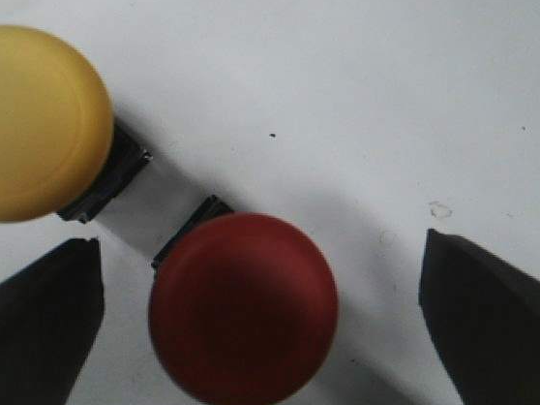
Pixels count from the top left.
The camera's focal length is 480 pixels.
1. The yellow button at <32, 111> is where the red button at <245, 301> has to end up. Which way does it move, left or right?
Left
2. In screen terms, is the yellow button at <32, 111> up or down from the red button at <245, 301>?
Up
